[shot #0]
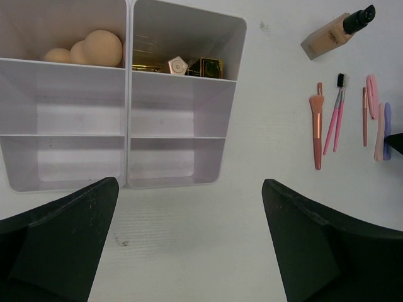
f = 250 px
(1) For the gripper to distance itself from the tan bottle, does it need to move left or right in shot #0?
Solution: Left.
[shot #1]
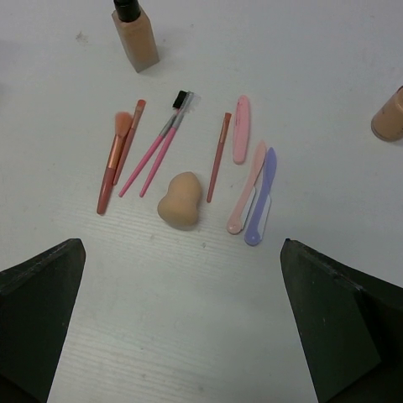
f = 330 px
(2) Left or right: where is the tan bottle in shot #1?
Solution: Left.
